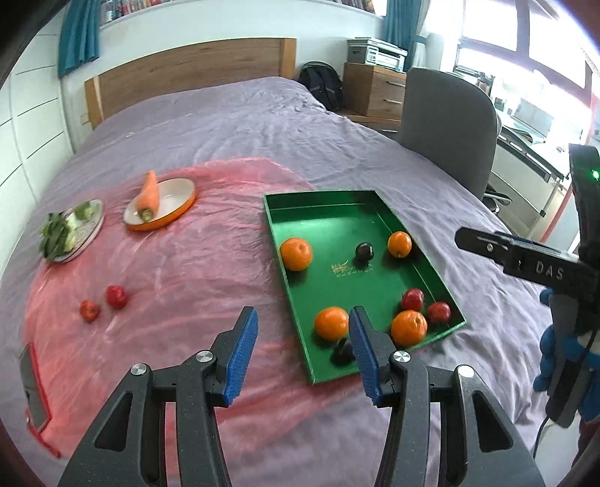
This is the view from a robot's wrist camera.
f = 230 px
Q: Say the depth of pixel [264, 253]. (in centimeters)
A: 32.8 cm from the camera.
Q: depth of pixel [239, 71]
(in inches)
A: It's about 46.0 in away.
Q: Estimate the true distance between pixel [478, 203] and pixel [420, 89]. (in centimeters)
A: 42.7 cm or so.
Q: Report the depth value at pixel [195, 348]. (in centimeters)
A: 22.3 cm, roughly.
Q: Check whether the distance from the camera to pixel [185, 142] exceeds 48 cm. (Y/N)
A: Y.
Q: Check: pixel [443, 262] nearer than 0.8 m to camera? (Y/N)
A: Y.
